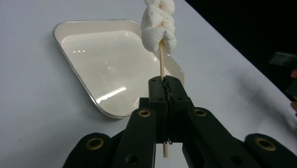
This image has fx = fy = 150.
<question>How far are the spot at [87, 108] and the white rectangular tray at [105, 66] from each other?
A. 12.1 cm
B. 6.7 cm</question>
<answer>B</answer>
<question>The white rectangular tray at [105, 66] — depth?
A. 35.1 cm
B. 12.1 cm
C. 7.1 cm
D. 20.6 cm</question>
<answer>D</answer>
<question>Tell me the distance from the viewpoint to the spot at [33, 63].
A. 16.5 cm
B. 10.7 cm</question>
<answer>A</answer>
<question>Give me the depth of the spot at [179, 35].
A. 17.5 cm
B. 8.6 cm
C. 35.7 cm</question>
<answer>C</answer>
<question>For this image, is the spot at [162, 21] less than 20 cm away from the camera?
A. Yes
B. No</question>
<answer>A</answer>
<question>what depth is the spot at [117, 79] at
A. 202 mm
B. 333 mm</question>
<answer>A</answer>
